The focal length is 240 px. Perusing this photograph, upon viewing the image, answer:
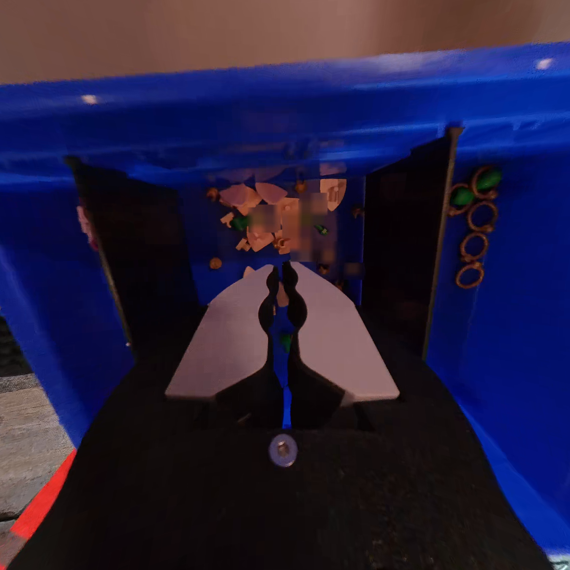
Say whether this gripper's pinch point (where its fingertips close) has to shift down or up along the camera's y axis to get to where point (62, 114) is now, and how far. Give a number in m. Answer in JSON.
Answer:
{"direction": "up", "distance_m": 0.025}

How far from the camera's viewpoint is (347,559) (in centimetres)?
3.7

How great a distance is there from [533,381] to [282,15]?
0.793 feet

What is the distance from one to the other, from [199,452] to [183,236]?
0.13 m

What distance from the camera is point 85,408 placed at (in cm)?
14.7

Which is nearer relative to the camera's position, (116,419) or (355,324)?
(116,419)

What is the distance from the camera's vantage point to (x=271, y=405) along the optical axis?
170 mm

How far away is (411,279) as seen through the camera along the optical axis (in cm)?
10.2

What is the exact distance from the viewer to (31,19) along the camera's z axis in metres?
0.12

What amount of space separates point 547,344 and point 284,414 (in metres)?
0.17

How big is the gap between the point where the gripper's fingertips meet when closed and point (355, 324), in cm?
6.8

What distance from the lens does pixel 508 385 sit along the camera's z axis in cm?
15.7

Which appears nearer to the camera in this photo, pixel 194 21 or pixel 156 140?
pixel 156 140

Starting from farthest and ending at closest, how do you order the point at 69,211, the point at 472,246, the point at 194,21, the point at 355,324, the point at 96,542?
the point at 472,246 → the point at 69,211 → the point at 194,21 → the point at 355,324 → the point at 96,542

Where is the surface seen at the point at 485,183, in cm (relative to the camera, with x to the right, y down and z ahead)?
(11.6, -5.9, 13.9)

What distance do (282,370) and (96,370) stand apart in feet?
0.41

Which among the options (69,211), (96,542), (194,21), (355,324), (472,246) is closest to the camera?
(96,542)

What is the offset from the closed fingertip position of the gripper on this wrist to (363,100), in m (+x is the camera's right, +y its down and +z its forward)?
(0.019, -0.031, -0.089)

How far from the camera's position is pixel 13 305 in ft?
0.38

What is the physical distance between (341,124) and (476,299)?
173 mm

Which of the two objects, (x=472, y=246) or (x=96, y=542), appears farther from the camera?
(x=472, y=246)

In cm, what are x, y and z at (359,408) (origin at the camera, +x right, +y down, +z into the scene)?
(1.9, 3.2, 6.1)

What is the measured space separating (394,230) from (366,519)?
0.344 ft

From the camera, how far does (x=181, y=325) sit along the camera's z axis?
0.277 ft

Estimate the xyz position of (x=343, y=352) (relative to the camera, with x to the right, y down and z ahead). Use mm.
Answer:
(18, 21, 75)

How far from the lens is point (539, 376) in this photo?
13.9cm

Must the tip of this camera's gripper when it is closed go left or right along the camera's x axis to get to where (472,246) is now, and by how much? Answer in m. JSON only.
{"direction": "right", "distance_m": 0.128}
